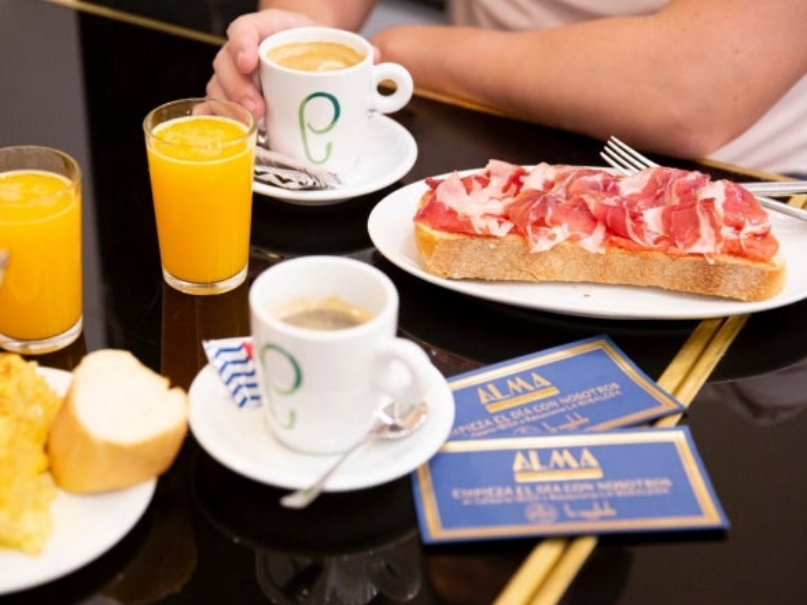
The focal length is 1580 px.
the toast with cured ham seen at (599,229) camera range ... 95 cm
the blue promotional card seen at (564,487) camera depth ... 80 cm
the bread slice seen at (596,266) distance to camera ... 95 cm
